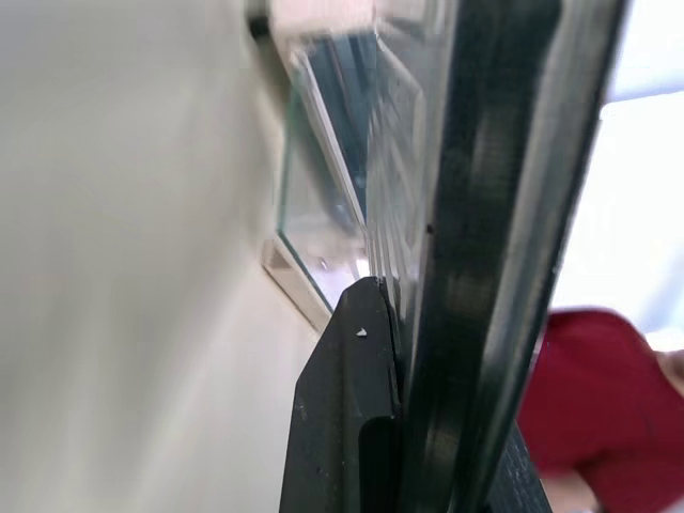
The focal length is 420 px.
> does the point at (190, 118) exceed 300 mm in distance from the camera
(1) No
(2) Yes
1
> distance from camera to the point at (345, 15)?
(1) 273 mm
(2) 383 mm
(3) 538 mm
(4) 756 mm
1
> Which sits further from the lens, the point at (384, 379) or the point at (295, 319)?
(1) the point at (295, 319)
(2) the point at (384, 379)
1
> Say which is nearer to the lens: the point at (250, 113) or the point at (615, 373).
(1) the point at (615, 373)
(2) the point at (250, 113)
2
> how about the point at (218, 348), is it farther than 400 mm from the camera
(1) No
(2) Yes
1
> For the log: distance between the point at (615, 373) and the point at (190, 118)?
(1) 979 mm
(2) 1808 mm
1
